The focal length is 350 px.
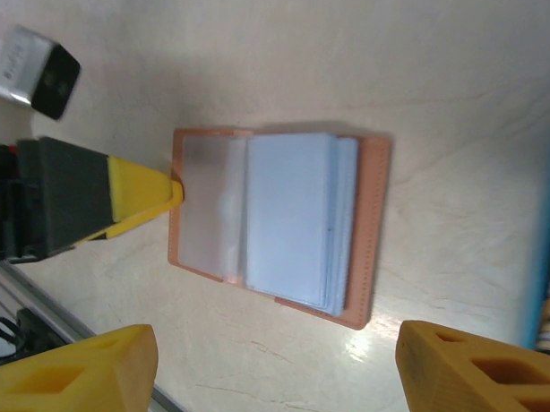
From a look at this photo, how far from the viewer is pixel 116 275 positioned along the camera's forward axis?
32.1 centimetres

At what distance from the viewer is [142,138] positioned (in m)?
0.285

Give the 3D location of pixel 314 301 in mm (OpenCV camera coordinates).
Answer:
(22, 53, 197)

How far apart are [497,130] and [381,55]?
0.216ft

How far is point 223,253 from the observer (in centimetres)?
24.7

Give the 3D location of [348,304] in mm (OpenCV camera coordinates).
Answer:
(41, 55, 196)

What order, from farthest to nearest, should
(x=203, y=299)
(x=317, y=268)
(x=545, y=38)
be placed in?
1. (x=203, y=299)
2. (x=317, y=268)
3. (x=545, y=38)

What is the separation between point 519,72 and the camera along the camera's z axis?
149 millimetres

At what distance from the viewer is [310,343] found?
215 mm

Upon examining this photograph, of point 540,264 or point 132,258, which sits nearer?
point 540,264

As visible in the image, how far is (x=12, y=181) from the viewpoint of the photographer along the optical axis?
0.174 meters

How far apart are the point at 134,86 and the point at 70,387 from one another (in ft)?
0.888

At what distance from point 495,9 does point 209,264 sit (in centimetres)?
21.8

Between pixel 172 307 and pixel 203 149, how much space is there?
0.430 ft

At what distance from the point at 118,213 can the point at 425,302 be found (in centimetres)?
16.2

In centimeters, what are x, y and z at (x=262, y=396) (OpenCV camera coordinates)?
(-0.8, 13.1, 23.9)

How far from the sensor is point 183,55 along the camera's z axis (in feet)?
0.831

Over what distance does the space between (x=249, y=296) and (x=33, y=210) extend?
136 millimetres

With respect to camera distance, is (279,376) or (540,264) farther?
(279,376)

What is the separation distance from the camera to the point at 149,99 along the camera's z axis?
277mm

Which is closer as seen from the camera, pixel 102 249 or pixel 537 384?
pixel 537 384

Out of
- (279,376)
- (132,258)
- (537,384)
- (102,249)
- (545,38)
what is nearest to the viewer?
(537,384)

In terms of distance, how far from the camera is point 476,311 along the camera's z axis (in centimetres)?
16.4
